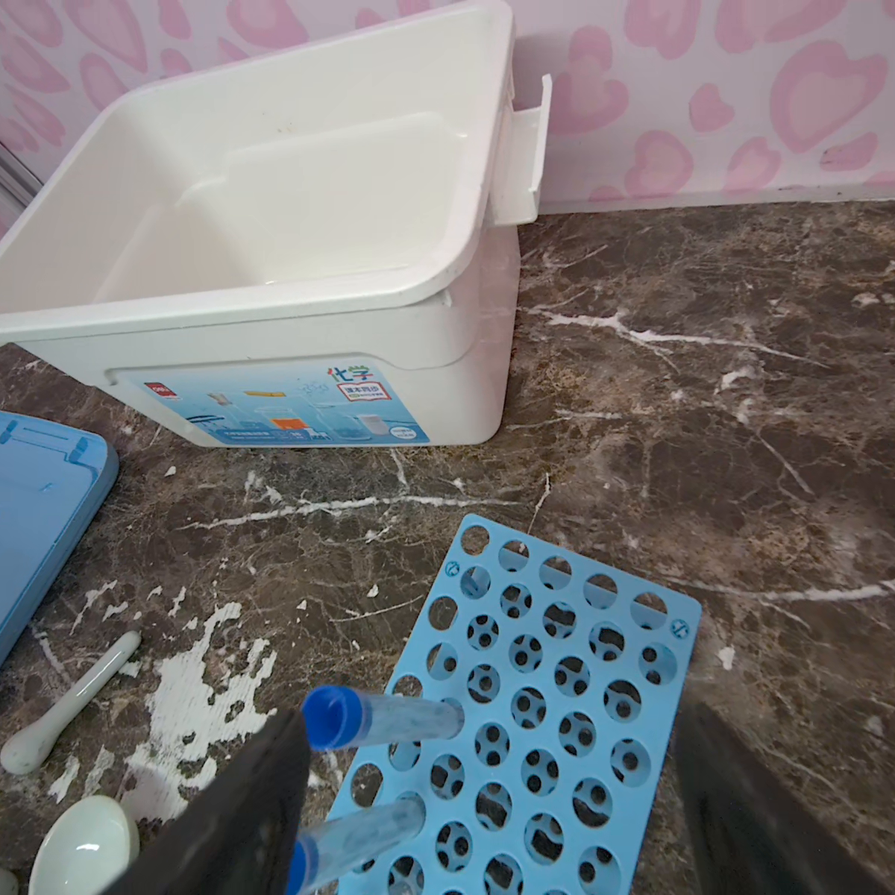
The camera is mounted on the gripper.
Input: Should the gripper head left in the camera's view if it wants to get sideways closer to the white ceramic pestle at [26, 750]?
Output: Yes
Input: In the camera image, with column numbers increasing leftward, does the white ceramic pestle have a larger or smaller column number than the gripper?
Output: Larger
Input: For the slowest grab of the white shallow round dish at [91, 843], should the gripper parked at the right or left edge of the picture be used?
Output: Right
